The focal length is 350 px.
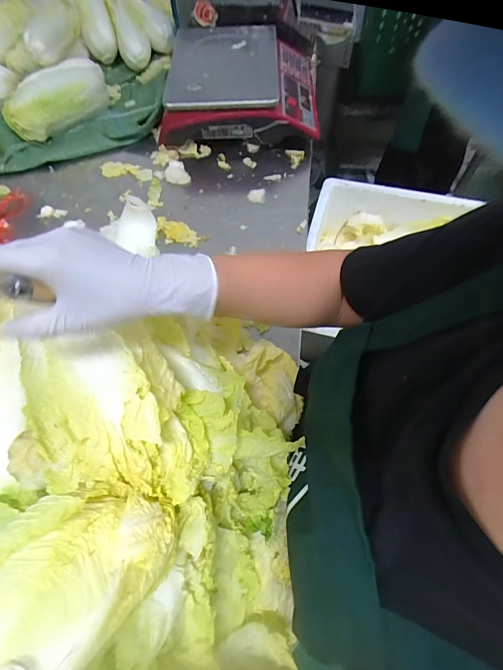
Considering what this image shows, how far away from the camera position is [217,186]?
716 mm

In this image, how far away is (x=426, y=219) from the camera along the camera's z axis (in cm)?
82.0

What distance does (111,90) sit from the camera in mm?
848

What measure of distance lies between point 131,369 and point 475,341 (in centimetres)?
27.6

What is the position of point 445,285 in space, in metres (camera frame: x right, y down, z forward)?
(0.136, -0.035, 0.246)

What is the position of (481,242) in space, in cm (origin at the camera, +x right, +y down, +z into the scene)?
(15.3, -6.2, 23.2)

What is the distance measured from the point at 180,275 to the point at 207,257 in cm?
3.4

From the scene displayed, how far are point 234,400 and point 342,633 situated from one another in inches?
8.10

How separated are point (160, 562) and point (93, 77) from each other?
0.919 m

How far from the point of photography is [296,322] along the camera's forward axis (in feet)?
1.202

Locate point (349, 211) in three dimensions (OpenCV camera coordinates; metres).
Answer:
(0.239, -0.301, 0.852)

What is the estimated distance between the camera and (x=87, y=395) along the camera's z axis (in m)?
0.328

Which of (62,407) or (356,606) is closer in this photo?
(356,606)

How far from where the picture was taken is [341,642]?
0.751 ft

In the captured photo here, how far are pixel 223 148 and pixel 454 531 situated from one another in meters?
0.798

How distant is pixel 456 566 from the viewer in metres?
0.183

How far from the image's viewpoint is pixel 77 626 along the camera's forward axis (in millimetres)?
222

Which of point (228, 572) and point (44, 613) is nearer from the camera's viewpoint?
point (44, 613)

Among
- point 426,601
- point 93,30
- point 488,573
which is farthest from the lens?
point 93,30

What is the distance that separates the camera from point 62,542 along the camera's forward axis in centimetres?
24.8

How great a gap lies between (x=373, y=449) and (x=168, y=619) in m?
0.243

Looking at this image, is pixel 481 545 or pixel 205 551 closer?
pixel 481 545

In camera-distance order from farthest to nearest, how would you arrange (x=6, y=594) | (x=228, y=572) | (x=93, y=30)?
1. (x=93, y=30)
2. (x=228, y=572)
3. (x=6, y=594)
